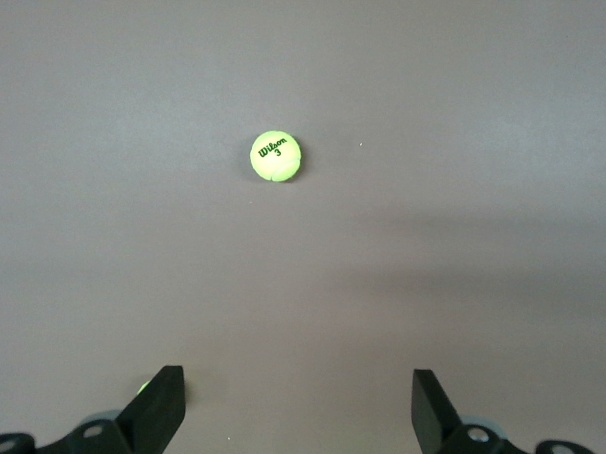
Q1. How far do I shift left or right to line up with the ball?
[a] right: 0.052 m
[b] left: 0.052 m
A1. b

Q2. Find how much the ball is above or below the end effector axis, per the wrist camera.
[a] down: 0.147 m
[b] up: 0.147 m
A2. b

Q3. how far forward along the approach axis is the ball relative to the finger tips
[a] 0.189 m
[b] 0.360 m
[c] 0.052 m
[d] 0.099 m
A3. b

